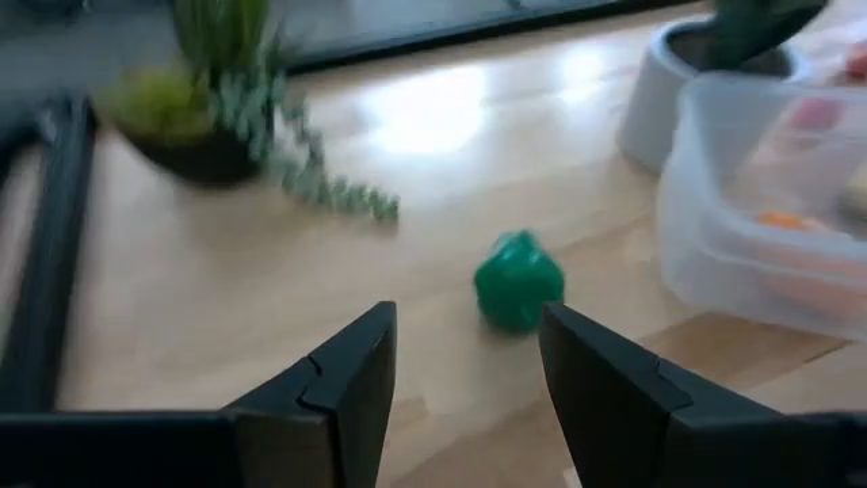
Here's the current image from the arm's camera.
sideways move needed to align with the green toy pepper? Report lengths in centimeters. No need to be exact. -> 3cm to the right.
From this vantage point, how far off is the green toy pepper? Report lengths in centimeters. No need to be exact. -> 22cm.
